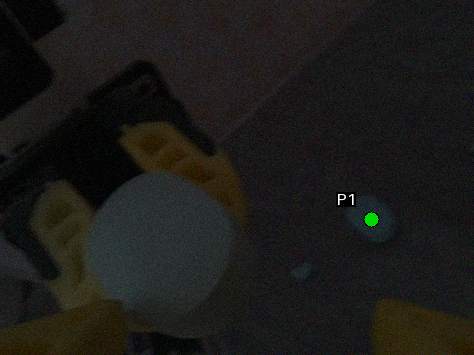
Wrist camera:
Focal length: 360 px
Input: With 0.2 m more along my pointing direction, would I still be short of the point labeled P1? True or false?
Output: true
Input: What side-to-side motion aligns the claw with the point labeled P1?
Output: Around 0.14 m to the right.
